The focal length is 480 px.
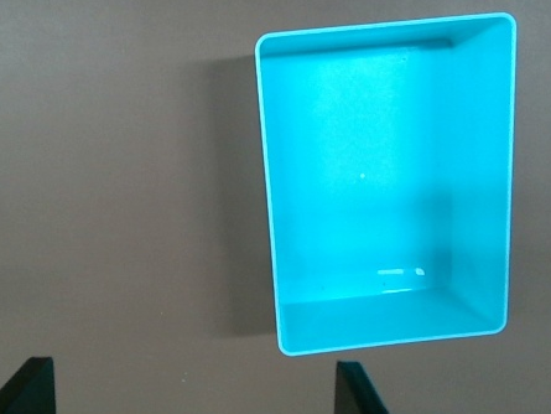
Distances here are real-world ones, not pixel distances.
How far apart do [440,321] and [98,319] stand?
1.311ft

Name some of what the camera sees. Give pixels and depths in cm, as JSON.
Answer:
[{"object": "blue bin", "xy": [385, 181], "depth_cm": 57.9}]

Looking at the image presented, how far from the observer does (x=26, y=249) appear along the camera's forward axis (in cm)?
54.2

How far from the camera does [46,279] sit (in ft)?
1.816

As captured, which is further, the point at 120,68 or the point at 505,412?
the point at 505,412

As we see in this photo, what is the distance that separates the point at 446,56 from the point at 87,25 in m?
0.400

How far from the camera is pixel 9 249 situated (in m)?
0.540

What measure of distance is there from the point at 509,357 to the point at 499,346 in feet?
0.074

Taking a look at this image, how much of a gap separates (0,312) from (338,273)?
41.6cm

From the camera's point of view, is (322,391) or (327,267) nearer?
(327,267)

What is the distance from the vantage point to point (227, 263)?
22.76 inches

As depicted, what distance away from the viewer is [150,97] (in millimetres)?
522

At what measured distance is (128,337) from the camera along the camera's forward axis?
1.916 ft

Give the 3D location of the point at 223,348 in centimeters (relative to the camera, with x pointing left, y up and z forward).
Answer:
(6.6, -17.8, 60.3)

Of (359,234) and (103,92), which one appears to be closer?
(103,92)

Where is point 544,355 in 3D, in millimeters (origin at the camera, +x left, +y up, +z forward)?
(-350, -193, 662)

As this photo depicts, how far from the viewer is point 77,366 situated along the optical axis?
1.916 feet

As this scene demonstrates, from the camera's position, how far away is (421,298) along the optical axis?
0.607 m
